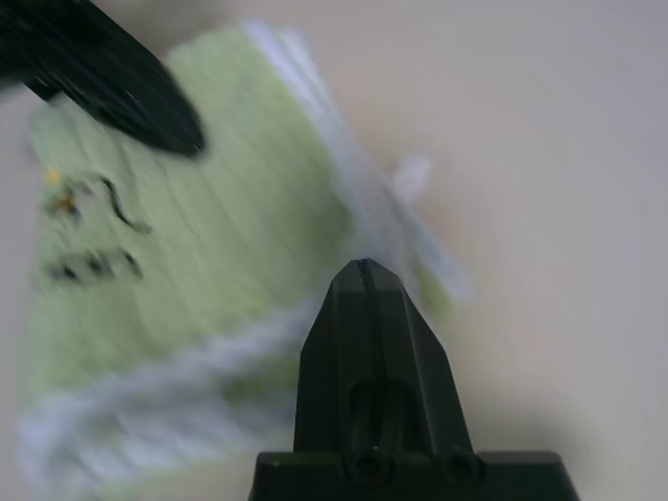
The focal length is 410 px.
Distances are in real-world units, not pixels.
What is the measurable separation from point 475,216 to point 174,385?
4.80 inches

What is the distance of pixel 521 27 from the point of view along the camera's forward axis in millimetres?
203

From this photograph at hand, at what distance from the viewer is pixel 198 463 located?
0.125 meters

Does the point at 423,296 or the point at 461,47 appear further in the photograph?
the point at 461,47

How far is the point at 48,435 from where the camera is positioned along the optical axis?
0.128 metres

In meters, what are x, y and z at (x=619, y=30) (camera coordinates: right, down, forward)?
(0.137, -0.103, 0.189)

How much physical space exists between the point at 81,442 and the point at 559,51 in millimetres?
250

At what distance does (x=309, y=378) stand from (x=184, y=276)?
0.255ft

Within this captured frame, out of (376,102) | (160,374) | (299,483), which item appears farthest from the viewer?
(376,102)

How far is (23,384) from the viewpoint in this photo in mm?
151

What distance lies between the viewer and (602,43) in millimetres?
187

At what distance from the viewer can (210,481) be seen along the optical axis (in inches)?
4.89

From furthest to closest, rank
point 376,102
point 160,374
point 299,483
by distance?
point 376,102 > point 160,374 > point 299,483

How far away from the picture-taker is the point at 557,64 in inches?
7.33

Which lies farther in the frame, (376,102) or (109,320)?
(376,102)

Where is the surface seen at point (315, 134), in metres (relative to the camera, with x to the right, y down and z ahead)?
(-0.005, -0.045, 0.159)

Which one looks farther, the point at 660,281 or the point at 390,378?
the point at 660,281

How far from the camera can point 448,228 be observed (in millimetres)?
155

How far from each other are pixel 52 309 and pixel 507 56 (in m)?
0.226

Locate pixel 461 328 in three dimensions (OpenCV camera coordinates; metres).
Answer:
(0.046, 0.027, 0.138)

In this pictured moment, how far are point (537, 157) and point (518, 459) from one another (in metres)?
0.136

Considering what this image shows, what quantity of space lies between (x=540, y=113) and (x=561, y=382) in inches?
4.46

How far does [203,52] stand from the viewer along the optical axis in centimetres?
18.3
